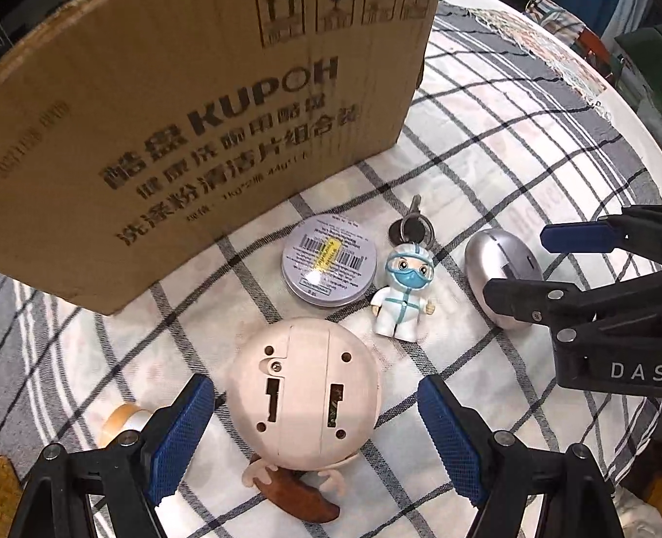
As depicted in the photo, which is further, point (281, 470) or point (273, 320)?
point (273, 320)

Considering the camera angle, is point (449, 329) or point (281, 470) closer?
point (281, 470)

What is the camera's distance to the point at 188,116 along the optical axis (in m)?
0.087

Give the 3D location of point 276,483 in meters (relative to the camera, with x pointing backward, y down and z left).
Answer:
(-0.118, 0.105, 0.026)

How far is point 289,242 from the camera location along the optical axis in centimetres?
15.4

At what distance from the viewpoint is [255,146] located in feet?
0.404

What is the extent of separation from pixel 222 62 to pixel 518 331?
20.4 centimetres

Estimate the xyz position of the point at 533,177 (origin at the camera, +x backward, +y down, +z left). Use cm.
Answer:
(-20.4, -8.2, -17.2)

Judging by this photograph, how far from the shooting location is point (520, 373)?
0.151 m

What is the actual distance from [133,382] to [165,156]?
133 mm

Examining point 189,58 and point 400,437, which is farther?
point 400,437

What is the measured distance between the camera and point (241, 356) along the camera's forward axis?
0.403ft

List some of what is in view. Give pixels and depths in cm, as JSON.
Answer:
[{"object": "round tin", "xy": [329, 267], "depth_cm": 15.0}, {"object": "masked figurine keychain", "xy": [404, 289], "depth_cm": 14.4}, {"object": "cream round-headed toy", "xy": [302, 391], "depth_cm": 11.5}, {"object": "large cardboard box", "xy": [173, 114], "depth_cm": 8.3}, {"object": "silver egg", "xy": [499, 270], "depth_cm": 14.3}]

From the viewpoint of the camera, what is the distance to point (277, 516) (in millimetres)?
120

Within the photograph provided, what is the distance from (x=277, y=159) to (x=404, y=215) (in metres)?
0.086

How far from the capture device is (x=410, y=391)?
147 mm

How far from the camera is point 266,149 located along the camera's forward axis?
0.425 ft

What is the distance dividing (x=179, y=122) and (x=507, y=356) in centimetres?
20.3
